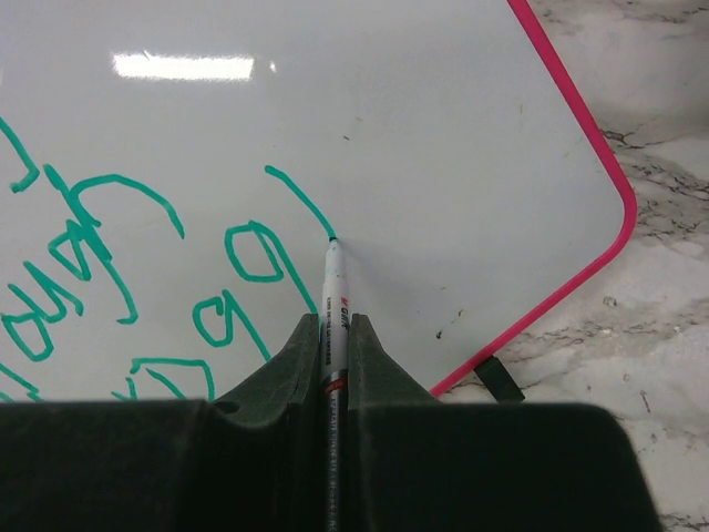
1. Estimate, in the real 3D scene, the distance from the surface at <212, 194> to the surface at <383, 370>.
approx. 0.114 m
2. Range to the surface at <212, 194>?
approx. 0.175 m
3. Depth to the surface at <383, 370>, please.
approx. 0.098 m
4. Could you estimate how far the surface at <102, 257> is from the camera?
approx. 0.179 m
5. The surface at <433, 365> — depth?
approx. 0.222 m
